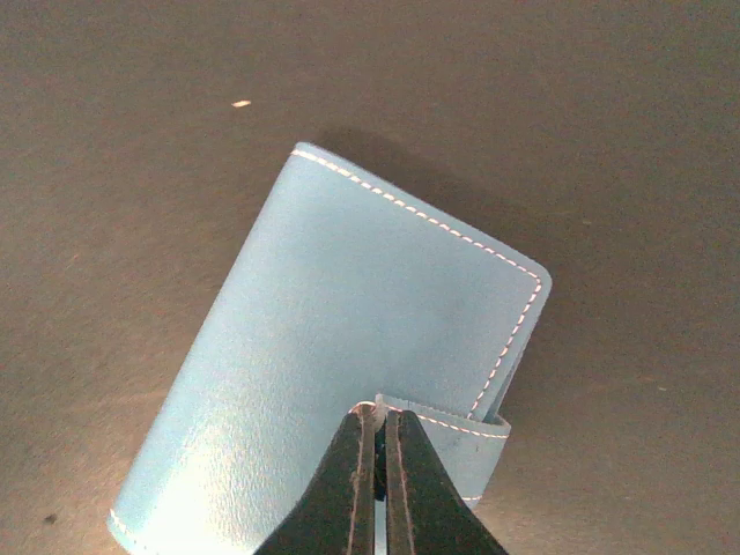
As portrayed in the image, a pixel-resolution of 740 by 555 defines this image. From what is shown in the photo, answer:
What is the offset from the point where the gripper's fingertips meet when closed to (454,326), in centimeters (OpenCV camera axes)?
(1.8, -2.2, 1.2)

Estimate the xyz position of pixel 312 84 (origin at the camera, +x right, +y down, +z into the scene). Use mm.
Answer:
(-15, -55, 129)

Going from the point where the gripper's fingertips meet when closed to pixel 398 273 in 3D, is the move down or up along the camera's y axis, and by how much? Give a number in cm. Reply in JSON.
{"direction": "up", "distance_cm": 3.5}

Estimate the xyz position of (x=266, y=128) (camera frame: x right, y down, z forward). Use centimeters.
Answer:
(-2.8, -4.3, 12.8)

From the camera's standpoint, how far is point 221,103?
0.421 ft

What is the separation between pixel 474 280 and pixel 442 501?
0.193 ft

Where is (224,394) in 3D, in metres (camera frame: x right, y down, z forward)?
(-0.033, 0.027, 0.105)

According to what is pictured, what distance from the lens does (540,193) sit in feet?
0.426

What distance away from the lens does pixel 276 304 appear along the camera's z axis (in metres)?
0.107

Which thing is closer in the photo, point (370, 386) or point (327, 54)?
point (370, 386)

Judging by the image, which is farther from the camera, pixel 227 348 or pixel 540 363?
pixel 540 363

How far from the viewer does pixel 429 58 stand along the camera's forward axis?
0.426 feet

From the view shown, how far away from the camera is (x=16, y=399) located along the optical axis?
126mm

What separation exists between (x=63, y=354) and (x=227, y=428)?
0.059m

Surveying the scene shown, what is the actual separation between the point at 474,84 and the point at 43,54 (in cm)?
12.3

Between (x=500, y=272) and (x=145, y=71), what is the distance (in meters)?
0.113

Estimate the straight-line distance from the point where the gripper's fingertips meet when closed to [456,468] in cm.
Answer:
2.4

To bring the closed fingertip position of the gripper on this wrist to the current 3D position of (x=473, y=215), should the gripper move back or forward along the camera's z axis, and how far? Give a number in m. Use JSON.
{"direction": "forward", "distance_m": 0.034}

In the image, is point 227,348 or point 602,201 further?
point 602,201

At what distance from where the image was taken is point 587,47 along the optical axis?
5.15 inches

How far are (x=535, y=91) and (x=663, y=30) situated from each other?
1.67 inches

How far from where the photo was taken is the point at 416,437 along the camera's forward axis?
0.260 feet

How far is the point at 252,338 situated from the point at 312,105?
6.8 centimetres

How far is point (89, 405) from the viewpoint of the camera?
0.126 m

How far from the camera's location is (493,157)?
130mm
